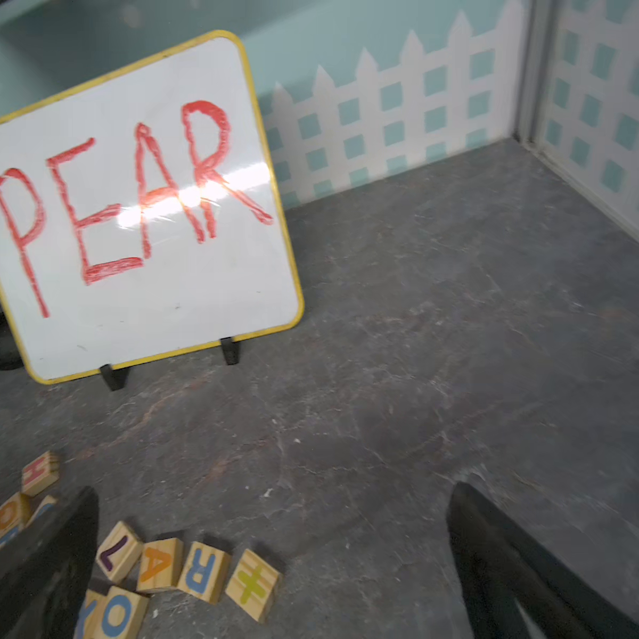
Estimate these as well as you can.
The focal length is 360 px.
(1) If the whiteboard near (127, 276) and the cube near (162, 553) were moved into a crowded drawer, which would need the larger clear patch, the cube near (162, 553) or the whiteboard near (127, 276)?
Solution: The whiteboard.
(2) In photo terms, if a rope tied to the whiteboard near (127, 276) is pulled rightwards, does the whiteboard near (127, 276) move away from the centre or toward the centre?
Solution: Toward the centre.
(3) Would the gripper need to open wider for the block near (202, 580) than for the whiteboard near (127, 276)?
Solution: No.
